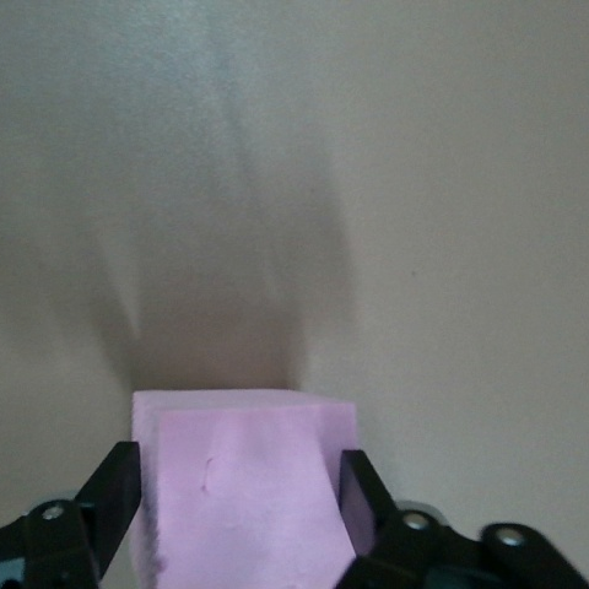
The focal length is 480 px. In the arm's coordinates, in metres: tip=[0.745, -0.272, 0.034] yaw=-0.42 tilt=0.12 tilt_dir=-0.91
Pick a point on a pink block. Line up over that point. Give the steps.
Pink block: at (237, 514)
Where the gripper would land: (240, 479)
Offset right in the image ≈ -0.002 m
Offset up in the image ≈ -0.001 m
Image right, in the arm's axes = (cos(yaw), sin(yaw)) = (cos(-0.42), sin(-0.42)) = (0.913, -0.408)
Image up, in the arm's axes = (-sin(yaw), cos(yaw)) = (0.408, 0.913)
Move = offset right × image right + offset up × image up = -0.002 × (0.913, -0.408) + (-0.001) × (0.408, 0.913) = (-0.002, 0.000) m
Target = tip + move = (0.745, -0.272) + (-0.002, 0.000) = (0.743, -0.272) m
Length of the move = √((-0.002)² + 0.000²) = 0.002 m
Lined up already (within 0.02 m)? 0.002 < 0.02, so yes
